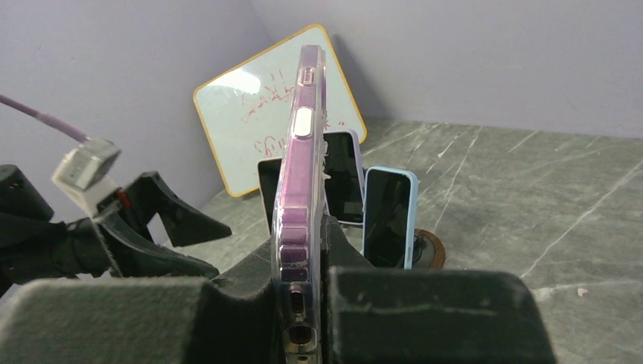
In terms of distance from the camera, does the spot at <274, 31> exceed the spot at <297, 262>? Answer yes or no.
yes
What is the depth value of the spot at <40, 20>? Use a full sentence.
From the viewpoint of this photo, the spot at <40, 20> is 614 millimetres away.
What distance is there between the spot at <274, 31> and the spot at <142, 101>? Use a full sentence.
The distance separating the spot at <274, 31> and the spot at <142, 101> is roughly 375 millimetres.
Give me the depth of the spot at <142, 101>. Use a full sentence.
Seen from the camera, the spot at <142, 101> lies at a depth of 742 millimetres.
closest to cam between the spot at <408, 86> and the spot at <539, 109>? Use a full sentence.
Between the spot at <408, 86> and the spot at <539, 109>, the one closer to the camera is the spot at <539, 109>.
